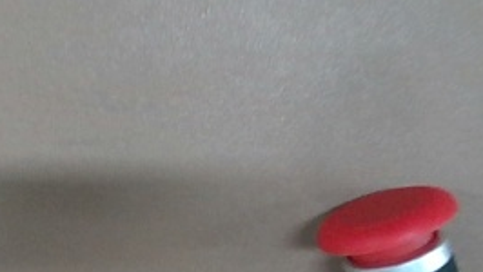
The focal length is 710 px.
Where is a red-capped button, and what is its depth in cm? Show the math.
Pixel: (387, 227)
Edge pixels: (318, 241), (455, 214)
Size in the image = sqrt((455 - 318)**2 + (241 - 214)**2) = 140 px
True size ~ 3.6 cm
Distance from the camera = focal length * true size / size in the image = 710 * 3.6 / 140 = 18.3 cm
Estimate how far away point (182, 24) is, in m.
0.206
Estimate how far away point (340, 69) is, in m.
0.206
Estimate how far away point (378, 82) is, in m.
0.206
